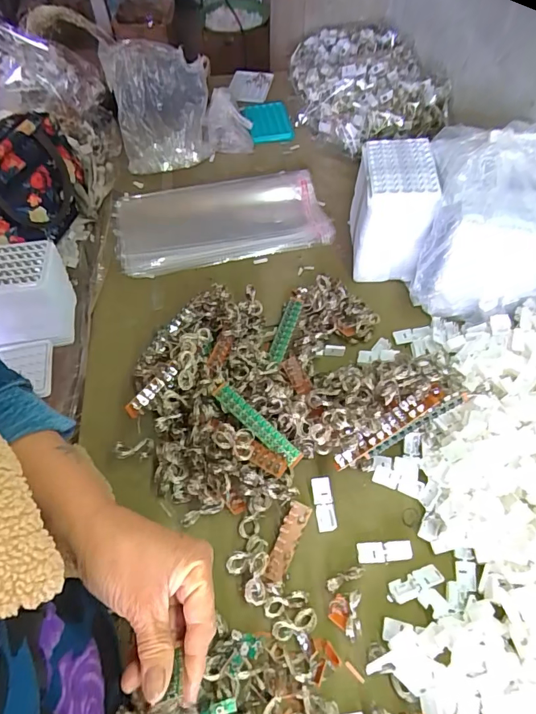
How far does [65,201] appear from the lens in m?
0.756

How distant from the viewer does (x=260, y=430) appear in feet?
1.662

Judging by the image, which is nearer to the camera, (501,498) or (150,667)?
(150,667)

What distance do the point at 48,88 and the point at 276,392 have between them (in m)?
0.885

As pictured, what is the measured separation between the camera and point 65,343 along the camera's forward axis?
66.5 centimetres

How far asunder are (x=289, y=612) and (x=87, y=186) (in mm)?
728

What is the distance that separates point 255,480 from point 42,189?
587 mm

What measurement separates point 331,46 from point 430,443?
2.903 feet

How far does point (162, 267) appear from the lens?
69.7 centimetres

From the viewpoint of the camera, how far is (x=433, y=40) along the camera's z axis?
0.859 m

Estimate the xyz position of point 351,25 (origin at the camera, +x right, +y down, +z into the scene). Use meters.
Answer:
(0.193, -0.765, 1.013)

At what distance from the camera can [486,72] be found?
0.700m

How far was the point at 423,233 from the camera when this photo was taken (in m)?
0.576

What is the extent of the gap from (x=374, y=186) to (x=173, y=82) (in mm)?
433

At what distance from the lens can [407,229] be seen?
22.79 inches

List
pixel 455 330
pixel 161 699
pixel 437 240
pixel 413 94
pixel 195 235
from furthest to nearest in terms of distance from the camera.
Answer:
1. pixel 413 94
2. pixel 195 235
3. pixel 455 330
4. pixel 437 240
5. pixel 161 699

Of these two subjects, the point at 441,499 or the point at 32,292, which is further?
the point at 32,292

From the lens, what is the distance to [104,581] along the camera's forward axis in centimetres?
27.8

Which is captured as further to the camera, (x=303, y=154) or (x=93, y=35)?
(x=93, y=35)

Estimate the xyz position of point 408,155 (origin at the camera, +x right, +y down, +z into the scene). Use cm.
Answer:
(18.7, -26.9, 58.5)

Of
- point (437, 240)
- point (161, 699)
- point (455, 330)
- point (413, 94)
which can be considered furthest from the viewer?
point (413, 94)

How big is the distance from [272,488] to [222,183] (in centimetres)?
53.1

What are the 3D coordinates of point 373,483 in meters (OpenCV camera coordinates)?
(0.120, 0.144, 0.502)
